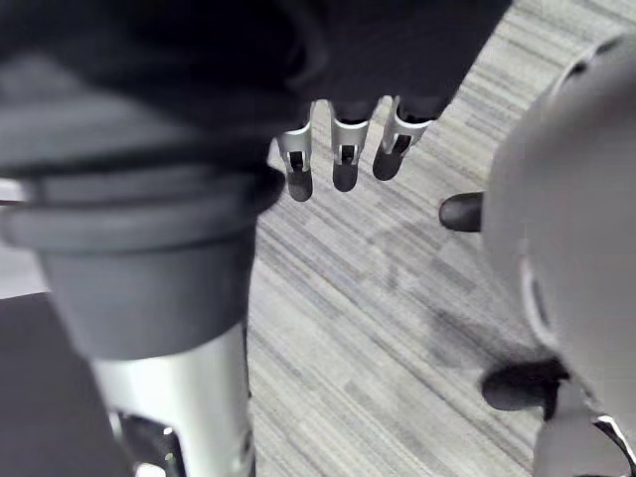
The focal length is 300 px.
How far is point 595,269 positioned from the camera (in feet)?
0.36

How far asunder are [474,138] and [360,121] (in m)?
0.59

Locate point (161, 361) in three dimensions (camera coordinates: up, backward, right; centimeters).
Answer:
(-1.7, -4.5, -2.2)

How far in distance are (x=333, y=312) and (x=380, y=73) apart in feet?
2.30

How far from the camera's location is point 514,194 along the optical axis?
0.491 ft

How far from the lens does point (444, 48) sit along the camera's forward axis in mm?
61

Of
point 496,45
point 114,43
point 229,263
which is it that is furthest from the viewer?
point 496,45

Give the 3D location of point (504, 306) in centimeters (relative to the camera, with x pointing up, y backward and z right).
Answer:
(-11.3, -59.2, 38.3)

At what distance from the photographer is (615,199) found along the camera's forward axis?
0.10 m

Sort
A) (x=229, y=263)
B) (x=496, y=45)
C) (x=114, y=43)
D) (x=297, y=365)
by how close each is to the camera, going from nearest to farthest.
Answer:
(x=114, y=43) < (x=229, y=263) < (x=496, y=45) < (x=297, y=365)

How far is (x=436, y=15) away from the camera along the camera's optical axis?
2.00 inches

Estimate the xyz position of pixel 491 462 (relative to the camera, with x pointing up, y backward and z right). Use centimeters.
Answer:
(-43.3, -60.7, 37.0)

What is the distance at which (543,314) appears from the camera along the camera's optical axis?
140 mm

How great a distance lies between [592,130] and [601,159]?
11 mm

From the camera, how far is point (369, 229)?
696mm

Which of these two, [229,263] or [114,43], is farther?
[229,263]

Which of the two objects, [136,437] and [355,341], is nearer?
[136,437]

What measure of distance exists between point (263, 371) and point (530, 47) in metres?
0.94

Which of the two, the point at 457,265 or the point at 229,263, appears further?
the point at 457,265

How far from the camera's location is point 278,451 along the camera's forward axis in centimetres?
82.0

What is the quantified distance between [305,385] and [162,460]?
2.612 feet

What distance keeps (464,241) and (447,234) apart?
0.04 meters

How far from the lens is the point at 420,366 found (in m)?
0.66
